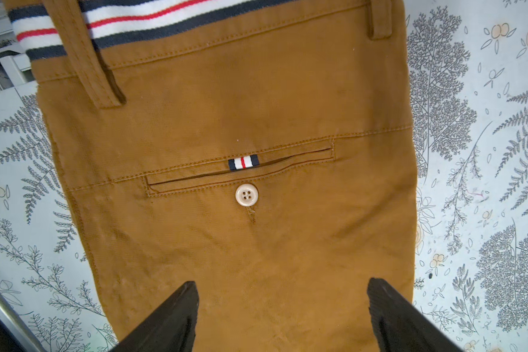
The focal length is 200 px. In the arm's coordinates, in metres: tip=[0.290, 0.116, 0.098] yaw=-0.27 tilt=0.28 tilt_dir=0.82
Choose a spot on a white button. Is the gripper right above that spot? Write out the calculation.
White button: at (246, 192)
Going straight down, the gripper lands at: (268, 221)
Gap right in the picture ≈ -0.017 m
Gap up in the picture ≈ 0.023 m
Picture right, in the arm's axes = (cos(yaw), sin(yaw)) = (cos(-0.27), sin(-0.27)) = (0.964, -0.267)
Picture up, in the arm's axes = (-sin(yaw), cos(yaw)) = (0.267, 0.964)
Move = gap right × picture right + gap up × picture up = -0.017 × (0.964, -0.267) + 0.023 × (0.267, 0.964) = (-0.010, 0.027) m
Target = tip + move = (0.290, 0.116) + (-0.010, 0.027) = (0.280, 0.143) m
Length of the move = √((-0.010)² + 0.027²) = 0.029 m
Lined up (within 0.02 m)? 0.029 ≥ 0.02, so no
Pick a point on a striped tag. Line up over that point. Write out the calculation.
Striped tag: at (248, 161)
Going straight down, the gripper lands at: (268, 221)
Gap right in the picture ≈ -0.014 m
Gap up in the picture ≈ 0.045 m
Picture right, in the arm's axes = (cos(yaw), sin(yaw)) = (cos(-0.27), sin(-0.27)) = (0.964, -0.267)
Picture up, in the arm's axes = (-sin(yaw), cos(yaw)) = (0.267, 0.964)
Move = gap right × picture right + gap up × picture up = -0.014 × (0.964, -0.267) + 0.045 × (0.267, 0.964) = (-0.001, 0.047) m
Target = tip + move = (0.290, 0.116) + (-0.001, 0.047) = (0.289, 0.163) m
Length of the move = √((-0.001)² + 0.047²) = 0.047 m
Lined up to begin with (within 0.02 m)? 0.047 ≥ 0.02, so no
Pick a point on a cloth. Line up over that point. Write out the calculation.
Cloth: at (276, 83)
Going straight down, the gripper lands at: (268, 221)
Gap right in the picture ≈ 0.006 m
Gap up in the picture ≈ 0.095 m
Picture right, in the arm's axes = (cos(yaw), sin(yaw)) = (cos(-0.27), sin(-0.27)) = (0.964, -0.267)
Picture up, in the arm's axes = (-sin(yaw), cos(yaw)) = (0.267, 0.964)
Move = gap right × picture right + gap up × picture up = 0.006 × (0.964, -0.267) + 0.095 × (0.267, 0.964) = (0.031, 0.090) m
Target = tip + move = (0.290, 0.116) + (0.031, 0.090) = (0.321, 0.206) m
Length of the move = √(0.031² + 0.090²) = 0.095 m
Lined up to begin with (within 0.02 m)? 0.095 ≥ 0.02, so no
